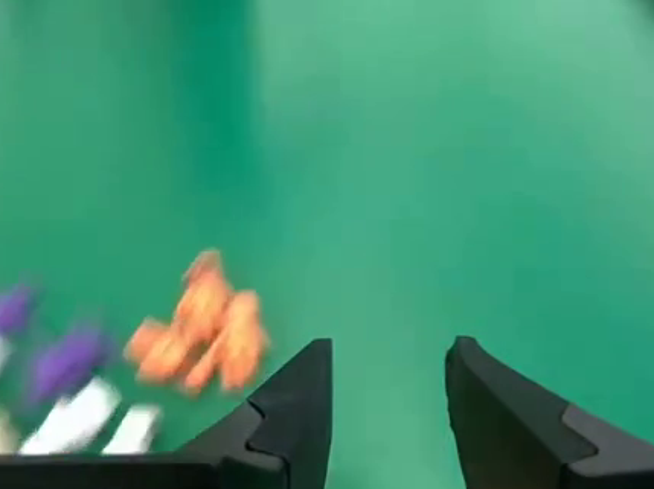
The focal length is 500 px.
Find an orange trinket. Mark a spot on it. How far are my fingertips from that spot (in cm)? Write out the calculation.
Where the fingertips would meet: at (390, 358), depth: about 10.9 cm
Orange trinket: at (198, 329), depth: about 20.6 cm
Forward = object depth - fingertip depth = 20.6 - 10.9 = 9.7 cm
Right of the fingertips: about -7.0 cm
Down from the fingertips: about 0.5 cm
Straight-line distance = sqrt(forward^2 + right^2 + down^2) = sqrt(9.7^2 + (-7.0)^2 + 0.5^2) = 12.0 cm
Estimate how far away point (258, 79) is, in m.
0.309
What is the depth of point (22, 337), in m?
0.206
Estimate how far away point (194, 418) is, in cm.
19.4
